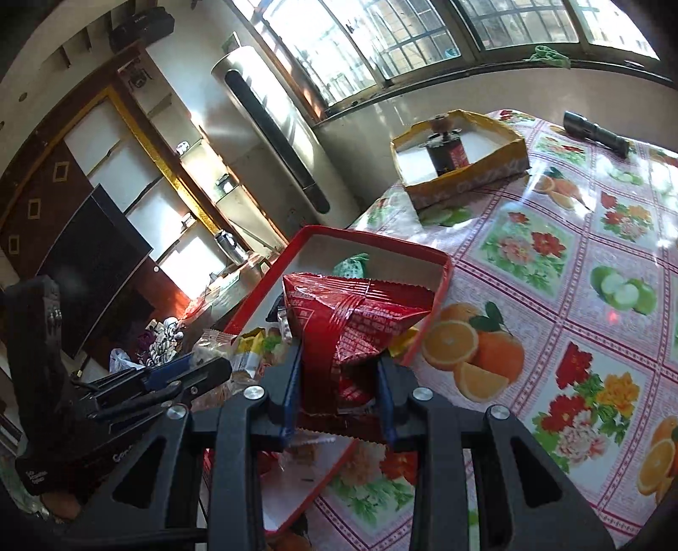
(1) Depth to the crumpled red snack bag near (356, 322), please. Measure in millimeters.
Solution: about 110 mm
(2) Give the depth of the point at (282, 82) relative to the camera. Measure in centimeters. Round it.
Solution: about 152 cm
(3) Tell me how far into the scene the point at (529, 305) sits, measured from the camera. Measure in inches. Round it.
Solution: about 7 in
